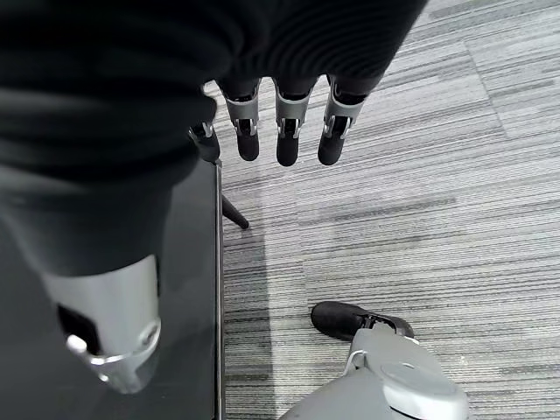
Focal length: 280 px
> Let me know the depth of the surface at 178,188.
approximately 36.2 cm
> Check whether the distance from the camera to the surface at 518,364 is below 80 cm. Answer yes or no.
yes
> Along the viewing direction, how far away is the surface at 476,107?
approximately 63.7 cm
